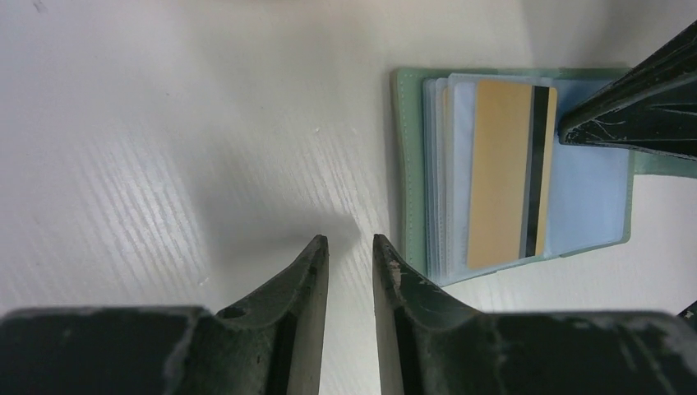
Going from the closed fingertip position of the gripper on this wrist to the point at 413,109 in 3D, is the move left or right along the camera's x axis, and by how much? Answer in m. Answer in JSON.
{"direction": "right", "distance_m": 0.028}

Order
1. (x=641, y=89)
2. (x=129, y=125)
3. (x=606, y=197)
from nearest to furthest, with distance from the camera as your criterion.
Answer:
1. (x=129, y=125)
2. (x=641, y=89)
3. (x=606, y=197)

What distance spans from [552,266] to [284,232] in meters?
0.159

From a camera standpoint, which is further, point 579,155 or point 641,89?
point 579,155

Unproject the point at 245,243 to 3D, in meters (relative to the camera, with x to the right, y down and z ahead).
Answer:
(-0.044, 0.018, 0.144)

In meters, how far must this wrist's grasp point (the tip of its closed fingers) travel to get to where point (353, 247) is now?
0.012

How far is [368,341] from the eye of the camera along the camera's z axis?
17.1 centimetres

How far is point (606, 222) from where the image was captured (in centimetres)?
21.0

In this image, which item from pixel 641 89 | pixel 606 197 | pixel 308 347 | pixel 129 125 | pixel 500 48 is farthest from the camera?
pixel 606 197

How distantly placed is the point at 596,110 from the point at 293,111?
0.139 meters

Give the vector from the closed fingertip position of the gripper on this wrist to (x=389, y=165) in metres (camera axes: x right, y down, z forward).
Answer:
(0.018, -0.033, 0.012)

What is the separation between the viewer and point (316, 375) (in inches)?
3.84

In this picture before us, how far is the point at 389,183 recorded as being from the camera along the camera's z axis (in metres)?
0.162

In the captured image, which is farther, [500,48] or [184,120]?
[500,48]

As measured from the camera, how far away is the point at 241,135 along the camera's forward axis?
138 mm

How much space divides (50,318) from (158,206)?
0.108 metres

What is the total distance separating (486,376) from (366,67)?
0.140m

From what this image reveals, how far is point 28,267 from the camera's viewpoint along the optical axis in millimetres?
120

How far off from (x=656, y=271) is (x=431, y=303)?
0.254 meters

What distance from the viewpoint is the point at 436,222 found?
16.1cm

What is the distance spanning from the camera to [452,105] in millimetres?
153

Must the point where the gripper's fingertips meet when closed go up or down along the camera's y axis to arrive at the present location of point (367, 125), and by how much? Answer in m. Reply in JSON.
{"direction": "up", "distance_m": 0.050}

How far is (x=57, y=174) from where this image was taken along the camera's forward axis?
11.9cm

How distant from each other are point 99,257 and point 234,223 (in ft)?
0.157

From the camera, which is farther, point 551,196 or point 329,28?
point 551,196

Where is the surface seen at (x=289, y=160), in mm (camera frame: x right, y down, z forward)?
(-26, -15, 146)

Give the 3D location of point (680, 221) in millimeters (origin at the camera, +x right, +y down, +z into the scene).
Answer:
(226, 16, 244)
